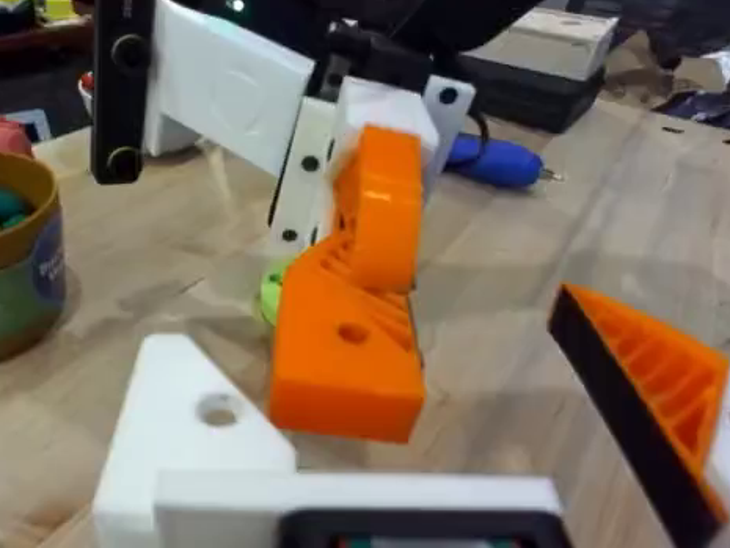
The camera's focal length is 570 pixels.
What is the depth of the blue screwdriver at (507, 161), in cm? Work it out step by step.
Actual size ≈ 4.7 cm
Edge pixels: (499, 186), (513, 143)
Size in the image = √((513 − 499)² + (186 − 143)²) = 45 px
Distance from the camera = focal length × actual size ÷ size in the image = 570 × 4.7 ÷ 45 = 59.5 cm
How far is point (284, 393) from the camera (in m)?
0.144
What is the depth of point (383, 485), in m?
0.103
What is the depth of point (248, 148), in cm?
28.8
